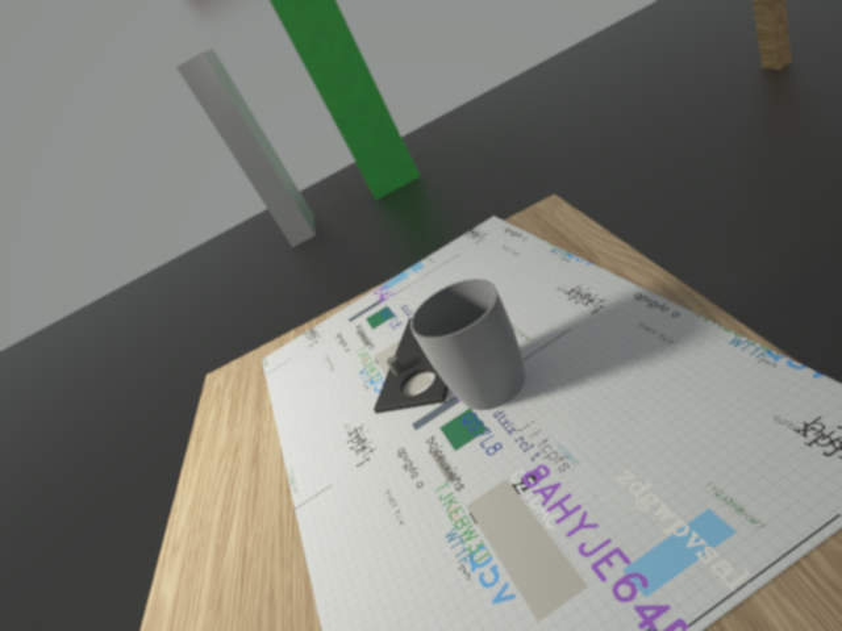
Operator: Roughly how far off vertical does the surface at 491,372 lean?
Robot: 5 deg
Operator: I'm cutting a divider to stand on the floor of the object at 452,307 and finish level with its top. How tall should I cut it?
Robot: 10.6 centimeters
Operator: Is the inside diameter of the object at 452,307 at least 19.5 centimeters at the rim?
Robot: no
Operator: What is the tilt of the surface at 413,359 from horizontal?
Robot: 0 deg
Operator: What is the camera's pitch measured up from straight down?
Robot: 61 deg
